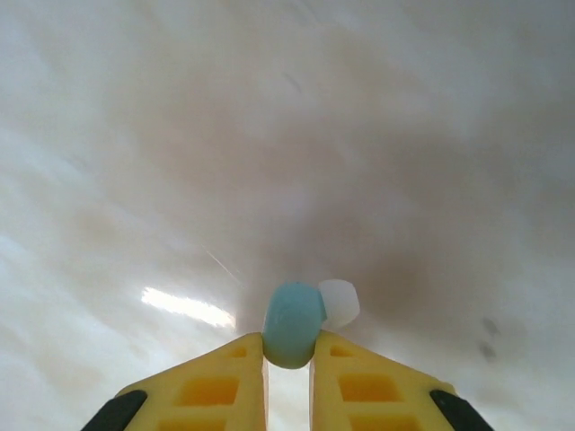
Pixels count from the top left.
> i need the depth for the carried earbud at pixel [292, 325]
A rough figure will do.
9 centimeters
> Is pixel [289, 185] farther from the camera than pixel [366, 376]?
yes
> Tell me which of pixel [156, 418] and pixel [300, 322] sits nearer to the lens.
pixel [156, 418]
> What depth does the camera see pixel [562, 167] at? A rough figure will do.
10 centimeters
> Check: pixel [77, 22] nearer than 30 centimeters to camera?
yes
